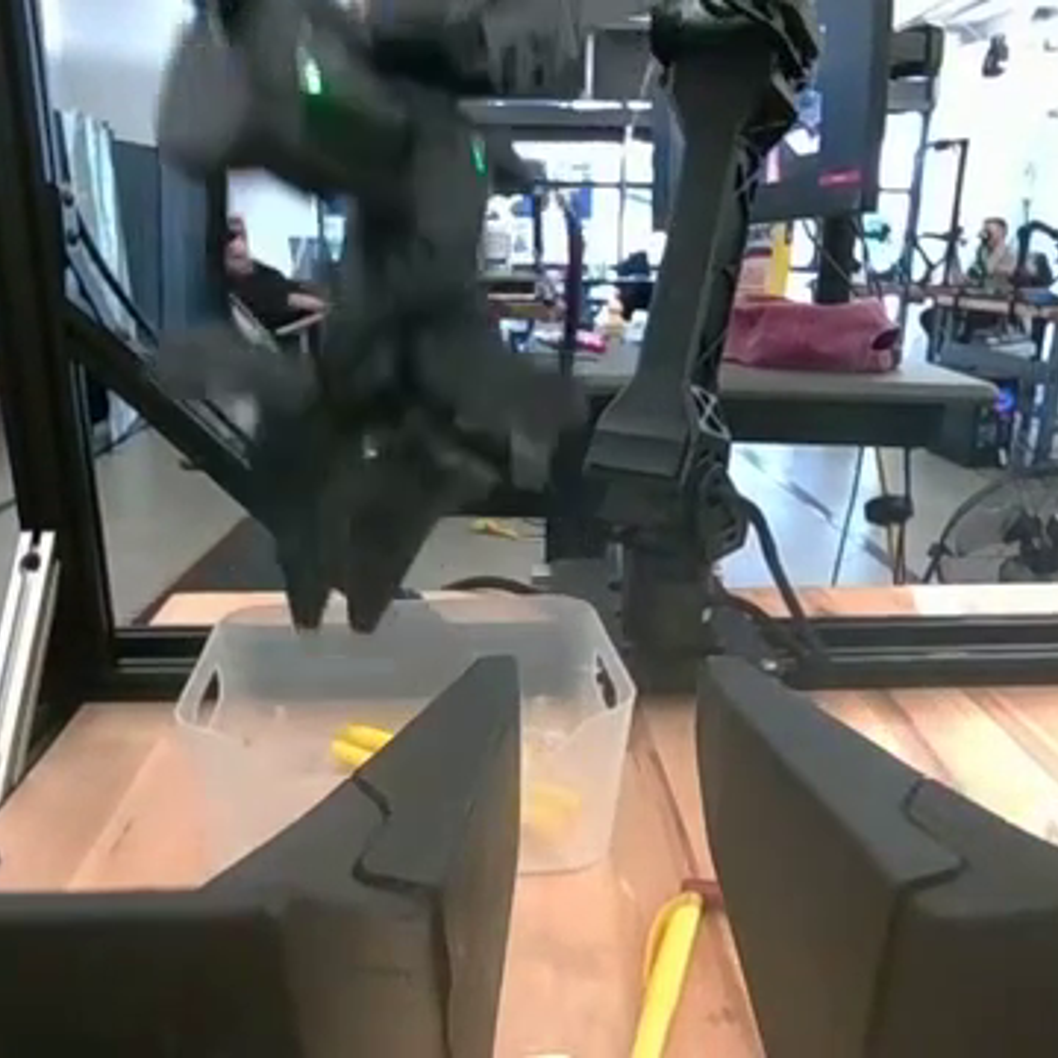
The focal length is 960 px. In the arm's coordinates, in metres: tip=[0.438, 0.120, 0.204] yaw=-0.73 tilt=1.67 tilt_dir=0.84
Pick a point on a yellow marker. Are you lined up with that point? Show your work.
Yellow marker: at (674, 927)
Where the gripper would land if lowered vertically: below the picture
Error right in the picture ≈ 0.052 m
Error up in the picture ≈ 0.227 m
Picture right, in the arm's axes = (cos(yaw), sin(yaw)) = (cos(-0.73), sin(-0.73)) = (0.745, -0.667)
Picture up, in the arm's axes = (-sin(yaw), cos(yaw)) = (0.667, 0.745)
Move = error right · picture right + error up · picture up = 0.052 · (0.745, -0.667) + 0.227 · (0.667, 0.745) = (0.190, 0.134) m
Goal = tip + move = (0.438, 0.120) + (0.190, 0.134) = (0.628, 0.254) m
Distance to move = √(0.190² + 0.134²) = 0.232 m
Lined up (within 0.02 m)? 0.232 ≥ 0.02, so no
